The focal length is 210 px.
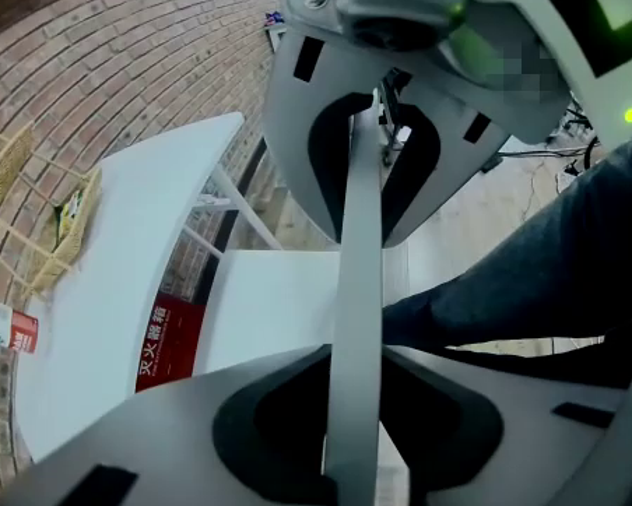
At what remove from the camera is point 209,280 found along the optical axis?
1.058m

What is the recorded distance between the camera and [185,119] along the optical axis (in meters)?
0.817

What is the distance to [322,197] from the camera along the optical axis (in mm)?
105

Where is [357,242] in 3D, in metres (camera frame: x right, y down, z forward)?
(0.018, -0.005, 0.091)

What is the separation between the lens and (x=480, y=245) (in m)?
0.854

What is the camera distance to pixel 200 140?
0.336m

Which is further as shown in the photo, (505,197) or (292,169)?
(505,197)

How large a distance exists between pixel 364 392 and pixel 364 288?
0.123 ft

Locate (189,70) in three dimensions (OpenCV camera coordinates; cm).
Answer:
(-63.1, -83.4, 75.0)

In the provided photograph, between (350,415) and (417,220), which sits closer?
(350,415)

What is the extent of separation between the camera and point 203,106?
35.34 inches

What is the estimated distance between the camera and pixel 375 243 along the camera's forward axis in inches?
3.51

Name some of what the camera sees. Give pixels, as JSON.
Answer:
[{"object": "pale band", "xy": [355, 301]}]

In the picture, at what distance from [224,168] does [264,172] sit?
1.077ft

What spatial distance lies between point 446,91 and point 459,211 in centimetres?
117.5

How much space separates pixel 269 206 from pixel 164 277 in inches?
26.58

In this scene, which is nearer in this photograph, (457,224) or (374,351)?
(374,351)

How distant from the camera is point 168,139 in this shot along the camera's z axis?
15.13 inches
